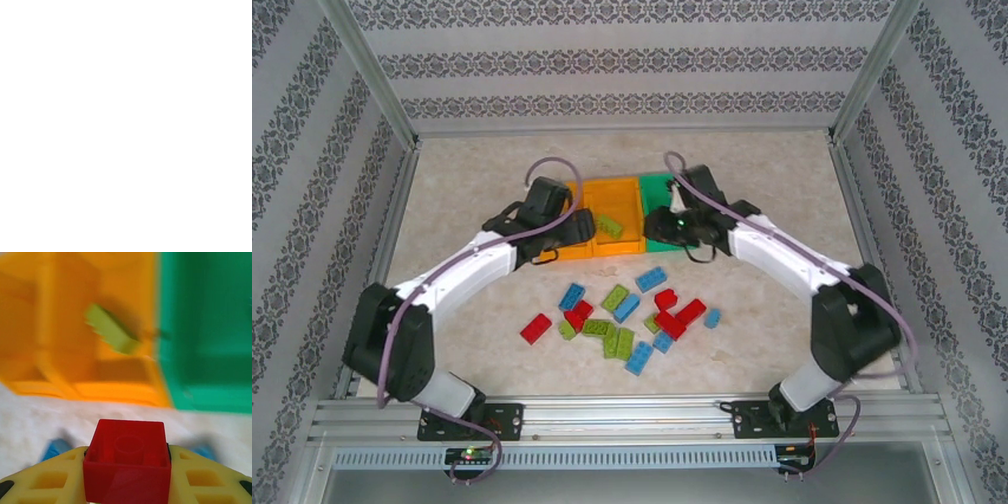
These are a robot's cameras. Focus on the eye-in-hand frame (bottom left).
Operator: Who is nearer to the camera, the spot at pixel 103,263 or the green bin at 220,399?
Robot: green bin at 220,399
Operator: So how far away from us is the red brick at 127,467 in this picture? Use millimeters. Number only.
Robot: 67
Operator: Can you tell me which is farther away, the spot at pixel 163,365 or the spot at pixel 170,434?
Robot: spot at pixel 170,434
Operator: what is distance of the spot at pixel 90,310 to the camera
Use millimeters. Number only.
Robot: 233
